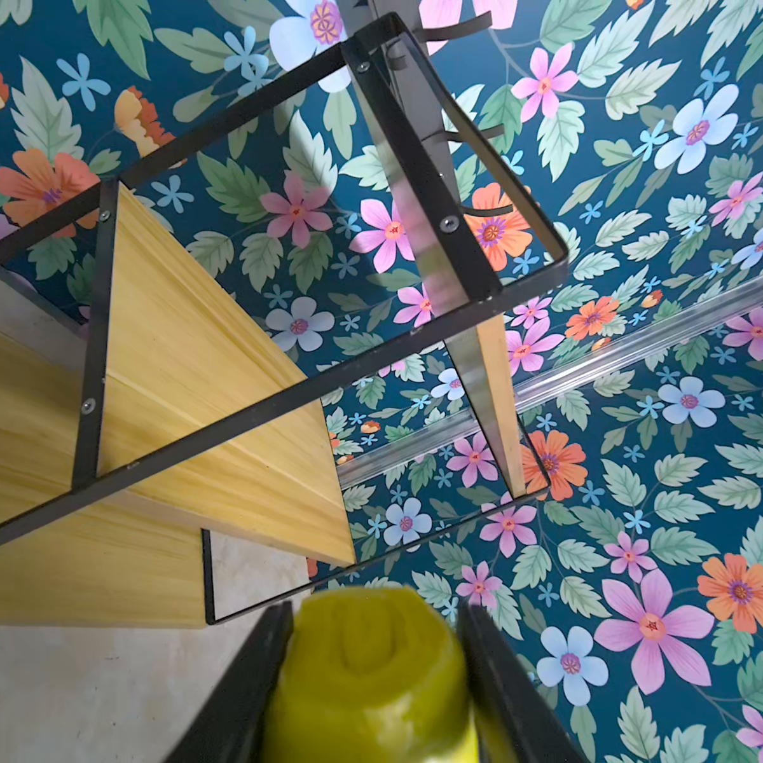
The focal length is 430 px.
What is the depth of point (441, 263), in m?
0.180
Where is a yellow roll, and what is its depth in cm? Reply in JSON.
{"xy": [369, 701], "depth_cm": 7.1}
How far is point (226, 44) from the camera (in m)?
0.332
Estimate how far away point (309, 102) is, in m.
0.375
